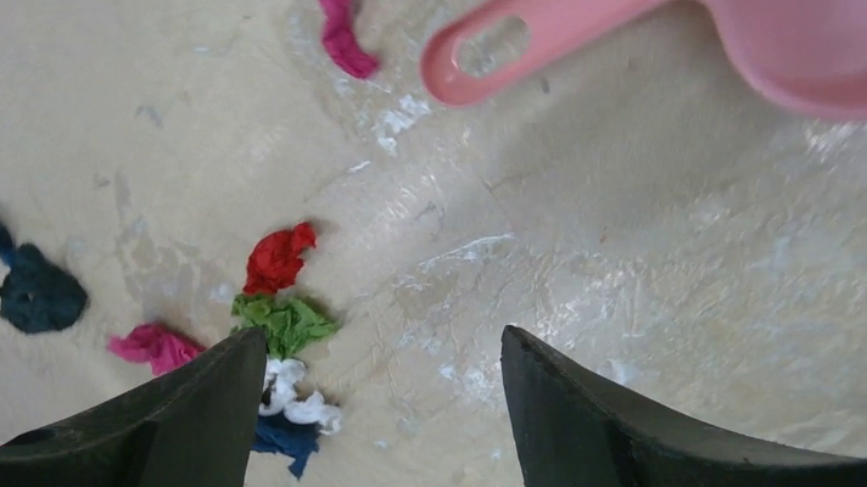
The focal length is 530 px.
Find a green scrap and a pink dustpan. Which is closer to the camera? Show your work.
Green scrap: pixel (295, 324), depth ≈ 29.7 cm
Pink dustpan: pixel (804, 26), depth ≈ 15.8 cm
Compare the depths: 15.8 < 29.7
Closer to the camera: pink dustpan
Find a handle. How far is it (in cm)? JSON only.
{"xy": [571, 7], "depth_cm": 16.2}
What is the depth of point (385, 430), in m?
0.309
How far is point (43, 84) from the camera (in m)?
0.316
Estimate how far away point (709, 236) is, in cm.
19.3
